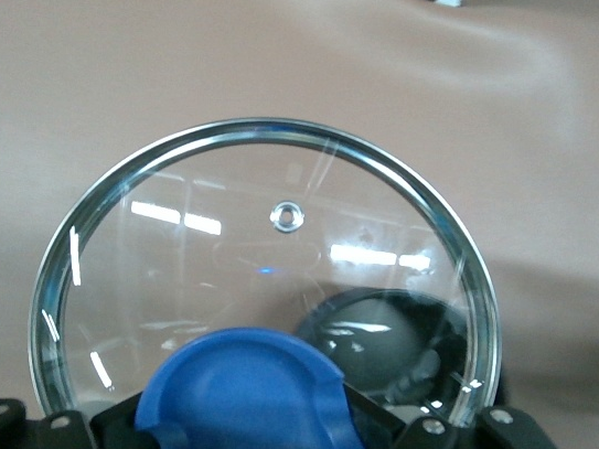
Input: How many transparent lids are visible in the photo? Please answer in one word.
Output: One
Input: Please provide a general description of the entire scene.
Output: A round, clear glass lid with a metallic rim and a small ringed hole stands out against a plain beige-grey surface. A rounded blue object and black parts appear along the bottom edge. A dark, rounded shape is visible through the lower right of the glass.
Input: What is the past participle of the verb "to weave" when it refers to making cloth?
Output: Woven
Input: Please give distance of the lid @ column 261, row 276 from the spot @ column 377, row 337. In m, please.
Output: About 0.105 meters
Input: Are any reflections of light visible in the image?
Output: Yes, several bright white reflections are visible on the glass.
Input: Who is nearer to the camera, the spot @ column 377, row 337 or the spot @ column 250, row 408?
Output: The spot @ column 250, row 408
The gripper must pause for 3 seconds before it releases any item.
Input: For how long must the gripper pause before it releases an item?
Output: The gripper must pause for 3 seconds before releasing an item.
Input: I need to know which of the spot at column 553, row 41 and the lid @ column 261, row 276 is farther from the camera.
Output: The spot at column 553, row 41
